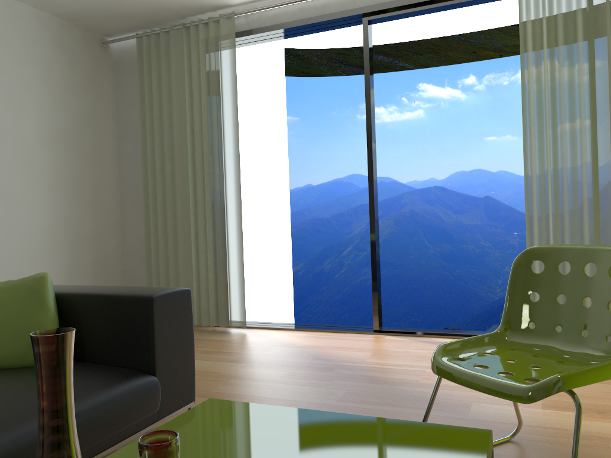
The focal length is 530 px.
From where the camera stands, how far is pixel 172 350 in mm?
2035

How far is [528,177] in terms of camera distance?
11.4 ft

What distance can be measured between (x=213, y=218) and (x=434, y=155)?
253 inches

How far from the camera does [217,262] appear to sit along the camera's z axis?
4427 millimetres

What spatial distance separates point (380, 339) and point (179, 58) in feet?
9.39

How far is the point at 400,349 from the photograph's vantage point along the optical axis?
11.6 ft

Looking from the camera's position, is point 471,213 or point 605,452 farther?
point 471,213

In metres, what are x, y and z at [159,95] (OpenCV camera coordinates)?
(-1.28, -1.17, 4.62)

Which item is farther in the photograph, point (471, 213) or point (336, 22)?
point (471, 213)

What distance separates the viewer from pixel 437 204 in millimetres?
9875

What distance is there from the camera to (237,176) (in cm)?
431

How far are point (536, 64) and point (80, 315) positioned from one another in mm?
3067

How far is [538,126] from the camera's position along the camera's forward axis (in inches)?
135

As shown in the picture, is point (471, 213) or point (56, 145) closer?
point (56, 145)

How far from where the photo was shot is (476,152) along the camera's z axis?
961 cm

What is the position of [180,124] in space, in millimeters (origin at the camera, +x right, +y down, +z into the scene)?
(-1068, -890, 4521)

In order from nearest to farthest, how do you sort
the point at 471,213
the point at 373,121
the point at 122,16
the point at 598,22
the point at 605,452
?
the point at 605,452 → the point at 598,22 → the point at 373,121 → the point at 122,16 → the point at 471,213

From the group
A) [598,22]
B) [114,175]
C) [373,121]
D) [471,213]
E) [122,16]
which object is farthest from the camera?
[471,213]

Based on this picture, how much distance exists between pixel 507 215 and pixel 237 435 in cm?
899

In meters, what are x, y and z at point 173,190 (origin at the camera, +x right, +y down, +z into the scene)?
(-1.14, -0.33, 4.59)

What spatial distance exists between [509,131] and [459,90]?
117cm

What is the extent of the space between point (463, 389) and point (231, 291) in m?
2.21

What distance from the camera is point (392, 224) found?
33.2 ft
